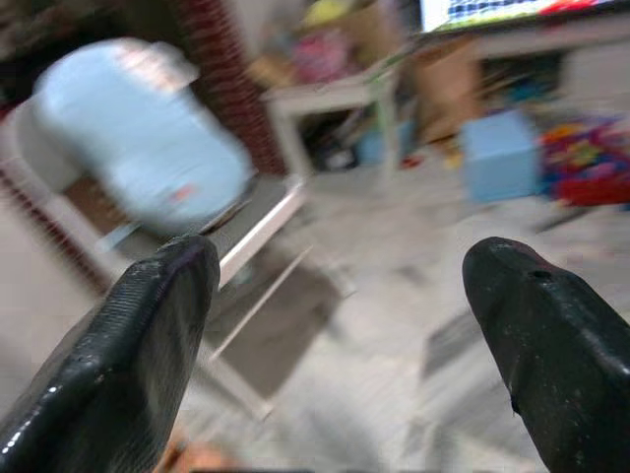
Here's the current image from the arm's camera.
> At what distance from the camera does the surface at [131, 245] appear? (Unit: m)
It's about 0.904 metres away.
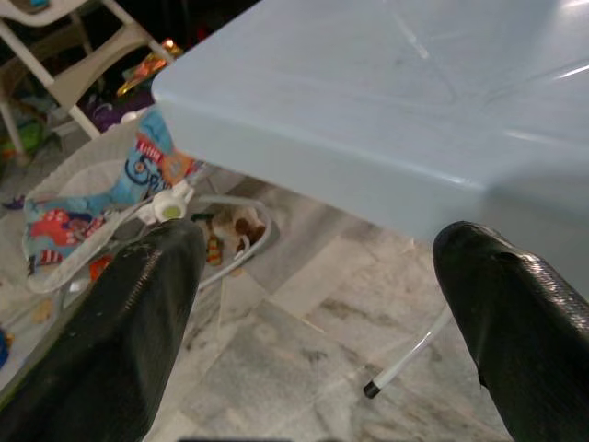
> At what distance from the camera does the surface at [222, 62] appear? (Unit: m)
It's about 0.220 metres away.
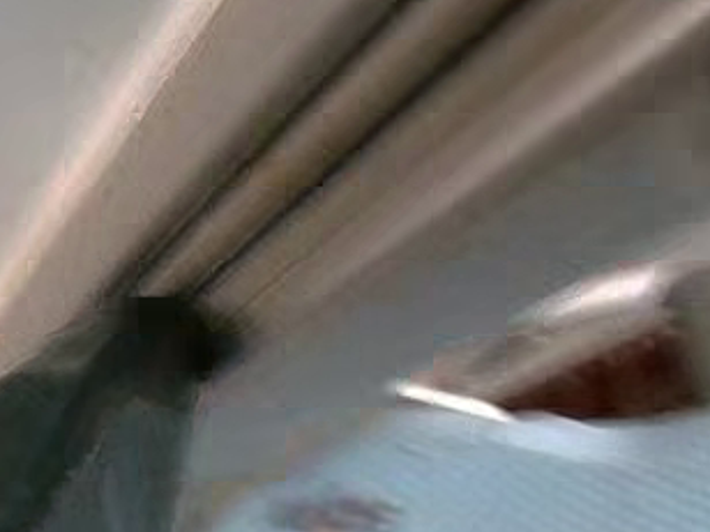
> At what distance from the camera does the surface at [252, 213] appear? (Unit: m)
It's about 0.090 metres away.
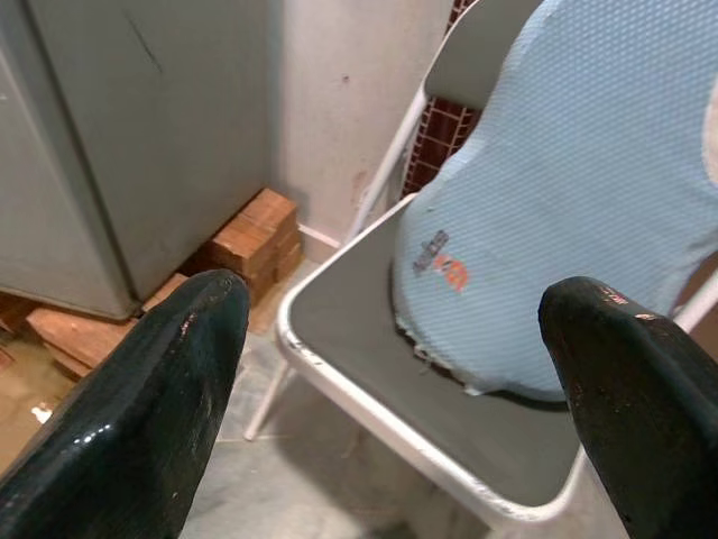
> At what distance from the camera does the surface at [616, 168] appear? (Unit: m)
It's about 0.451 metres away.
